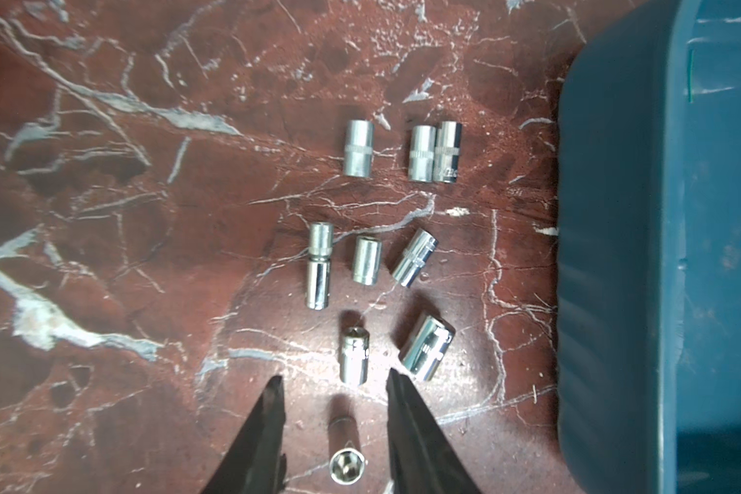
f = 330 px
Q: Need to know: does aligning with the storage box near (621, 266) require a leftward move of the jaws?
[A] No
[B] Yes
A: A
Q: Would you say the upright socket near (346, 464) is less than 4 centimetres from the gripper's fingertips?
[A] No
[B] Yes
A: A
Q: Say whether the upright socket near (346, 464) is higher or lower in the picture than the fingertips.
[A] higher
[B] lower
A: B
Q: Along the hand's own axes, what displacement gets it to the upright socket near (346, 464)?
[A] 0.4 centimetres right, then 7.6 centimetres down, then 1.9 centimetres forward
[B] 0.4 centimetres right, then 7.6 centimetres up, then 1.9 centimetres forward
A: A
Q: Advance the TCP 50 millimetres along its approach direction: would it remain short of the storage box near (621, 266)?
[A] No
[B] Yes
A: A
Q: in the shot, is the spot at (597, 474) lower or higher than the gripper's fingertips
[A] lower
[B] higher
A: A
